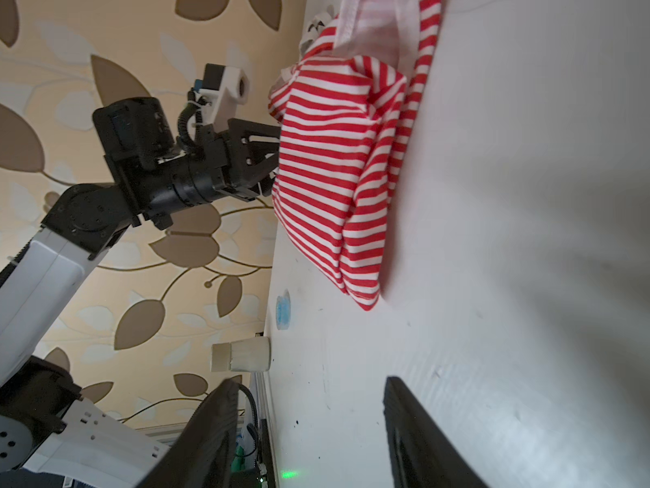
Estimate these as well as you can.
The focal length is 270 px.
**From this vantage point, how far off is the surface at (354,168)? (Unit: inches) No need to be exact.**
7

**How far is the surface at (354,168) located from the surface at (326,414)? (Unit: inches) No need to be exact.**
9

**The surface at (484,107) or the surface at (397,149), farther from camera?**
surface at (397,149)

